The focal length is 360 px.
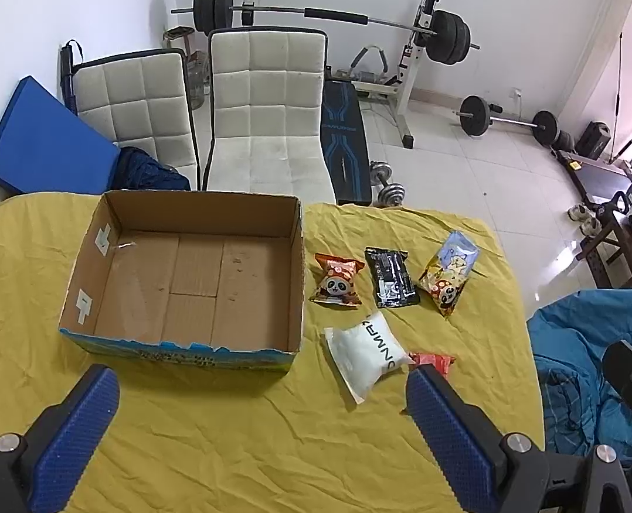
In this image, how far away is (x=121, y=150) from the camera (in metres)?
0.99

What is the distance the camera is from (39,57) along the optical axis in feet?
2.10

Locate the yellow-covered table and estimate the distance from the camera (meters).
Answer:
[235, 450], 0.441 meters

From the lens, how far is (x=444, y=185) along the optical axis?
1.92m

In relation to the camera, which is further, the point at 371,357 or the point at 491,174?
the point at 491,174

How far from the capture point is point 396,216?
72.3 centimetres

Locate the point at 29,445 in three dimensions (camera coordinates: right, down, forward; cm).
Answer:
(-6.8, 4.8, 5.7)

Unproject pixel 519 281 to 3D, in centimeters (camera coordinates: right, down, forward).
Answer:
(107.0, 12.7, 164.0)

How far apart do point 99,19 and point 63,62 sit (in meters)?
0.33

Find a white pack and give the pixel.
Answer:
(367, 354)

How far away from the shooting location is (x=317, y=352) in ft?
1.79

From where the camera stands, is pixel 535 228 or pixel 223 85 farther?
pixel 535 228

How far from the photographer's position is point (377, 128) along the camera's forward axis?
6.907 ft

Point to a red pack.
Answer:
(435, 360)

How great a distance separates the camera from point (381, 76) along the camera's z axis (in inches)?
83.79

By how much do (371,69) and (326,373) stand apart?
2.12 metres

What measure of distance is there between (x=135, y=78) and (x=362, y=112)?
5.270 ft

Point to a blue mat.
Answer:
(41, 146)

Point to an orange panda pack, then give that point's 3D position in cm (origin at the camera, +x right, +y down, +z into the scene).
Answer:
[337, 279], at (3.6, 3.7, 58.4)

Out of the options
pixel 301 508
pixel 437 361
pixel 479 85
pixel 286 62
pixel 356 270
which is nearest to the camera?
pixel 301 508

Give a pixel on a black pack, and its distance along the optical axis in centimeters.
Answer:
(390,277), 63.6 centimeters

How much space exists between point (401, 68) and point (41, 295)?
7.337 ft

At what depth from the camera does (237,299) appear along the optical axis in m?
0.57
